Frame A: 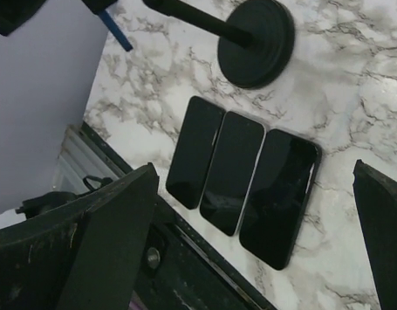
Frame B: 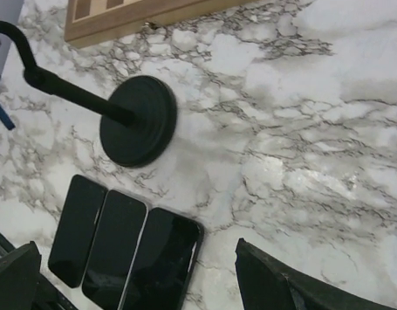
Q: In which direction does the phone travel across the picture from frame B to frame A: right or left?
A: Right
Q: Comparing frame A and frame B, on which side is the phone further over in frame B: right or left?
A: Left
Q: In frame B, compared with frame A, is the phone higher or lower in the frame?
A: Lower
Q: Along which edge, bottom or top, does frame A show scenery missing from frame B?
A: Bottom
